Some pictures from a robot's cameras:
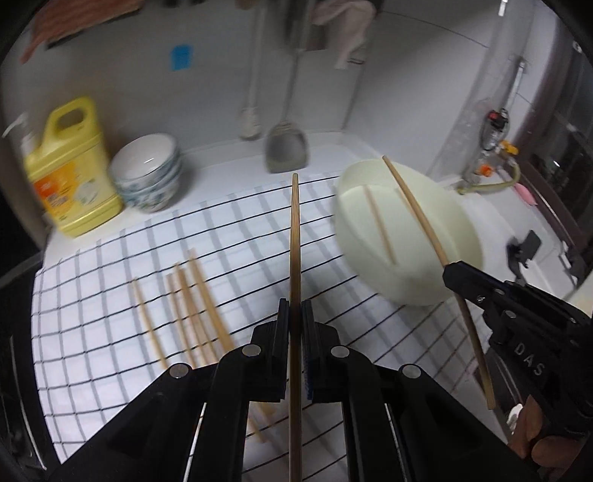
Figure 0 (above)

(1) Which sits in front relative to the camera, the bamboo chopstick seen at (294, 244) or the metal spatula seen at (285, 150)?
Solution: The bamboo chopstick.
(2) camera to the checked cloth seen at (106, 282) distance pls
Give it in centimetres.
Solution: 24.3 cm.
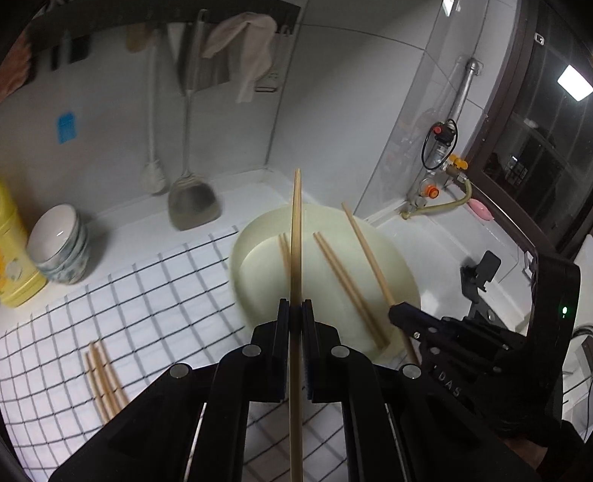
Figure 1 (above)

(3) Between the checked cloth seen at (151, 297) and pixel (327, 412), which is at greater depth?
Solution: The checked cloth seen at (151, 297).
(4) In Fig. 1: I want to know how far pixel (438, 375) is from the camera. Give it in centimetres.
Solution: 9.7 cm.
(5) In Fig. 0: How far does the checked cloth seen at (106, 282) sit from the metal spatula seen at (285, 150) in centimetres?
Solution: 38.1 cm.
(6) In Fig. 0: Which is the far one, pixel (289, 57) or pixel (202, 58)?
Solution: Pixel (289, 57).
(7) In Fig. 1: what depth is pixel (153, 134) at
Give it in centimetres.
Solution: 30.9 cm.
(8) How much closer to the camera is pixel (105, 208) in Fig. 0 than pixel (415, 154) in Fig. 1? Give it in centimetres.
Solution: 17.6 cm.
